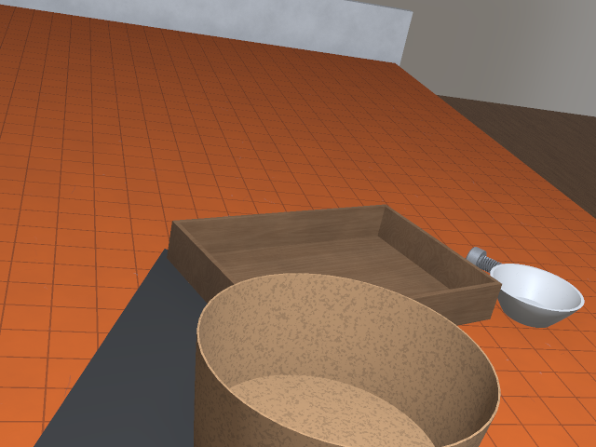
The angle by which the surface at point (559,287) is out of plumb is 30 deg.
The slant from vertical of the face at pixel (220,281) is 0 deg.
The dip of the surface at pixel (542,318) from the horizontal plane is 56 deg.
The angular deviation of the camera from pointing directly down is 67 deg.
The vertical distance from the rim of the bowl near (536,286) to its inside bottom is 1.1 in.
